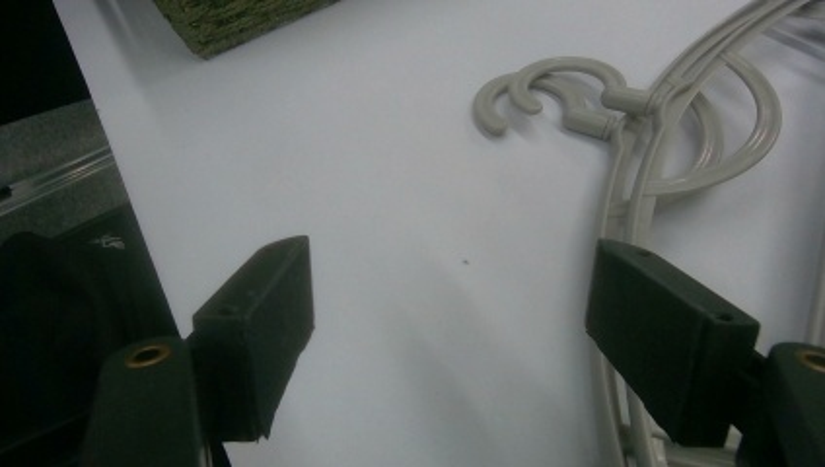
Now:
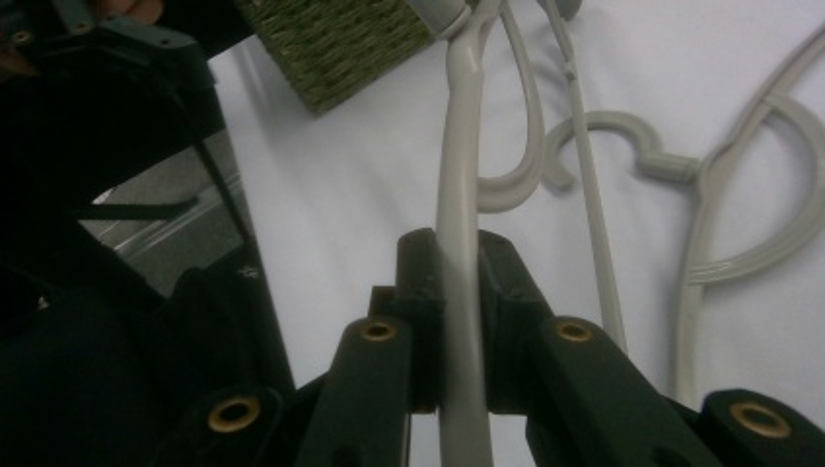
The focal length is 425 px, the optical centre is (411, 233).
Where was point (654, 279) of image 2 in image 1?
[584, 220]
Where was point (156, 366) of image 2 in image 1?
out of view
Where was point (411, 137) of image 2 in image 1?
[322, 85]
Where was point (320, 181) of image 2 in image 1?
[208, 127]
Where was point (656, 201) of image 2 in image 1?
[577, 152]
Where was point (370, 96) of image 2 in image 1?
[271, 43]
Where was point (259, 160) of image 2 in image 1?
[123, 101]
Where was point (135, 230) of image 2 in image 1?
out of view
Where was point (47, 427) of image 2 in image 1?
out of view
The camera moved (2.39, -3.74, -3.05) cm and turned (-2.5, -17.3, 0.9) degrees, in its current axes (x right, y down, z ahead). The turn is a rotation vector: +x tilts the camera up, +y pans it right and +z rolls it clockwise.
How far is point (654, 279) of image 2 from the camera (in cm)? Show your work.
Same point in image 1: (584, 220)
Lens distortion: small
Corrected for the turn = (584, 220) rotated by (2.5, 17.3, -0.9) degrees = (761, 192)
Parallax in x = 761 - 654 = 107 px
Pixels from centre = 761 - 411 = 350 px
Depth = (focal length × move right - pixels from centre × move ahead) / parallax = (425 × 2.39 - 350 × (-3.05)) / 107 = (1015.75 - (-1067.5)) / 107 = 2083.25 / 107 = 19.5 cm
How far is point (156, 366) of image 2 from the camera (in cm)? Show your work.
Same point in image 1: out of view, so can't triangulate
Estimated depth ≈ 30.3 cm
